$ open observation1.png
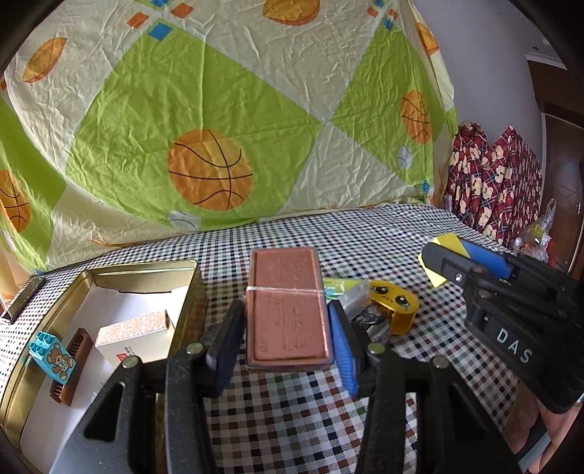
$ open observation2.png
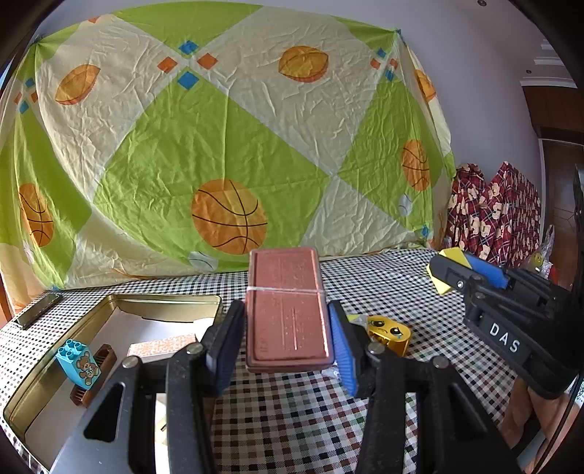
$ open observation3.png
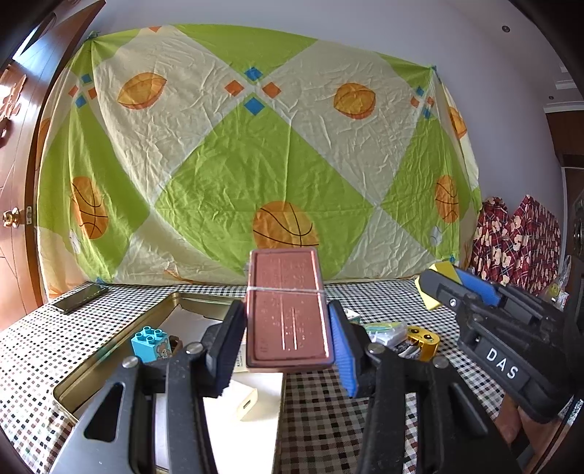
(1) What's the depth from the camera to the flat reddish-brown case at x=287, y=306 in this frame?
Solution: Around 0.113m.
